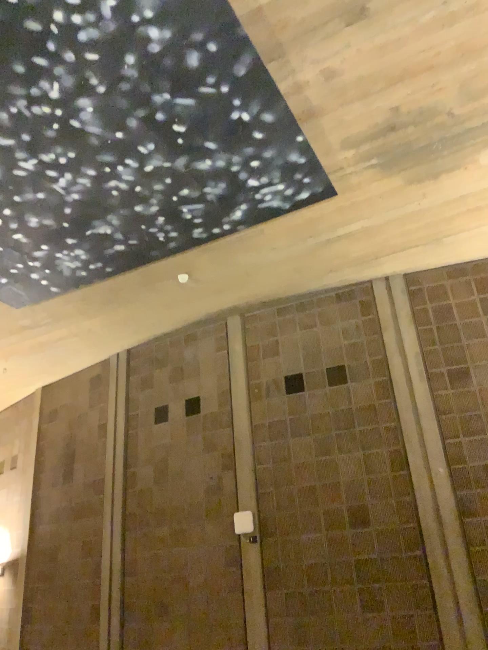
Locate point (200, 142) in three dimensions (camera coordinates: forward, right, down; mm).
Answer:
(4109, -318, -1331)

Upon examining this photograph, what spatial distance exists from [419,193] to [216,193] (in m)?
1.84

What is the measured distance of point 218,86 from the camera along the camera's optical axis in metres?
3.66

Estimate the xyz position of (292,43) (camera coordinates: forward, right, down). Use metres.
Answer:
(3.49, 0.32, -1.76)

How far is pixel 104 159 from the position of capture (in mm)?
4207

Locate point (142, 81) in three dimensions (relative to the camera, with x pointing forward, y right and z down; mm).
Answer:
(3582, -662, -1562)

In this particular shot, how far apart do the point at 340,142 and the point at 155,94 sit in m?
1.50

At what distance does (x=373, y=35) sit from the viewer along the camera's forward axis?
3.47m

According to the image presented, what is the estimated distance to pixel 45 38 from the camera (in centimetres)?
326

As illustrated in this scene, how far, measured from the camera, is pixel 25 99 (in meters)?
3.65

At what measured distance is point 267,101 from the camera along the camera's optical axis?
151 inches

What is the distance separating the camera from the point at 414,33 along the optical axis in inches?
137

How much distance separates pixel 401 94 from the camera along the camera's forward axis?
12.8 ft

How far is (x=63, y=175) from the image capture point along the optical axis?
4.32 m
